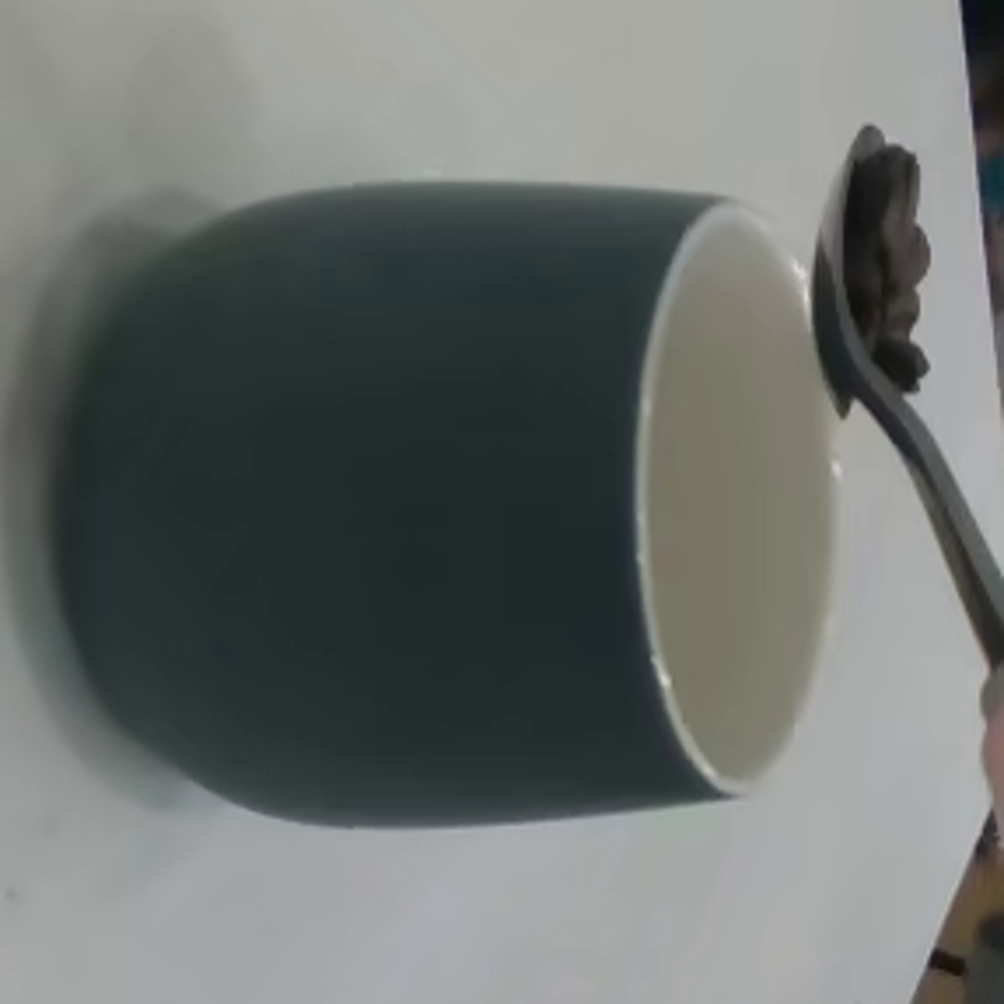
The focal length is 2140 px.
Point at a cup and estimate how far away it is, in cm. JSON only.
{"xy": [442, 484], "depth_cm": 26.2}
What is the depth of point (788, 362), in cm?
31.4
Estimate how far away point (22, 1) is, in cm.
30.2
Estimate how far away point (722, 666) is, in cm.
29.5
